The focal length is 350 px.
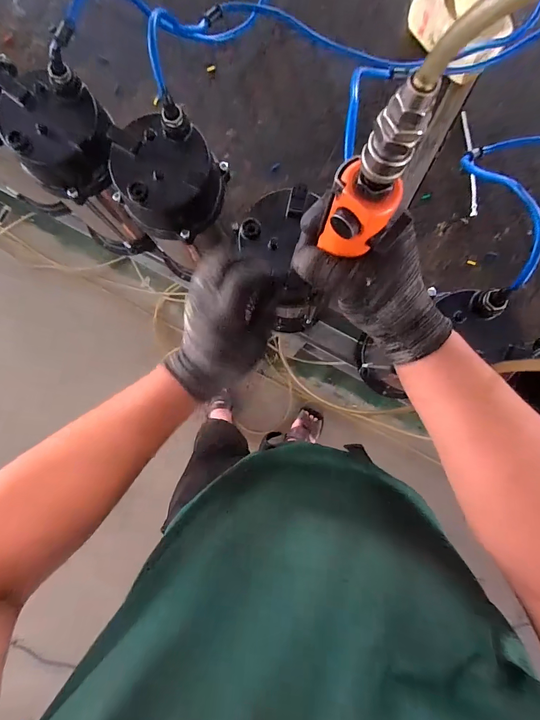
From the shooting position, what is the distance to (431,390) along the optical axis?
287 mm

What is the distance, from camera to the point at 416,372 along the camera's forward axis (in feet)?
0.96

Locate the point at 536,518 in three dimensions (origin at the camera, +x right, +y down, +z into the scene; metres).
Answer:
(0.204, 0.122, 0.272)

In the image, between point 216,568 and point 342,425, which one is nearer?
point 216,568

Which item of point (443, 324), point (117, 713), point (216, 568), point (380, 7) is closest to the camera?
point (117, 713)

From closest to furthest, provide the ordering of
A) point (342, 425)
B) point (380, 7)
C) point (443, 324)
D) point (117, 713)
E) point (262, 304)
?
1. point (117, 713)
2. point (443, 324)
3. point (262, 304)
4. point (380, 7)
5. point (342, 425)

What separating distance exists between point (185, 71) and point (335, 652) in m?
0.85

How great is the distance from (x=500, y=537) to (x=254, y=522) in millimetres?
200

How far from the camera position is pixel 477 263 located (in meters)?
0.63

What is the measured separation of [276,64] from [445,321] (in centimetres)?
63.7

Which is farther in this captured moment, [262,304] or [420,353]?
[262,304]

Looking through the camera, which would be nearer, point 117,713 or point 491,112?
point 117,713

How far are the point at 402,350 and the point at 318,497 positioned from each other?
15.1cm

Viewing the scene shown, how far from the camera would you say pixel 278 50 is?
644 mm

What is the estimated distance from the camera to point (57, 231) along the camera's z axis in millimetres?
1450

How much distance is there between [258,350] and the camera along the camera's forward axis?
0.36 metres

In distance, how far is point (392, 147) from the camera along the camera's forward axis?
0.16 metres

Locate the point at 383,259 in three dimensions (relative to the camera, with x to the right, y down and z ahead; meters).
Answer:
(0.081, -0.072, 0.254)

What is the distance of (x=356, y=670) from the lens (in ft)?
0.66

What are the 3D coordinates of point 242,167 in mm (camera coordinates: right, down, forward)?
(-51, -353, 649)

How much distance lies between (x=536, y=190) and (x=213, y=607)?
2.445 ft

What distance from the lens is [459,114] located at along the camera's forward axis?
0.64 meters

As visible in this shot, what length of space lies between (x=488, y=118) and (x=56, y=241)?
155.1 centimetres
